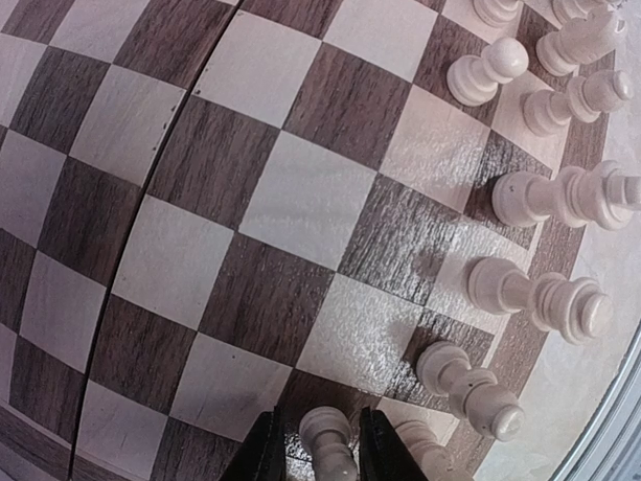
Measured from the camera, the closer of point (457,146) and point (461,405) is point (461,405).
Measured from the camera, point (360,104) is 0.102 metres away.
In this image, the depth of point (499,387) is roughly 0.078 metres.
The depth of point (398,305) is 0.106 metres.
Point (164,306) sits 0.097 metres from the camera.
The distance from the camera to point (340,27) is 0.100 metres.
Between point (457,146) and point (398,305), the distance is 0.052 metres.
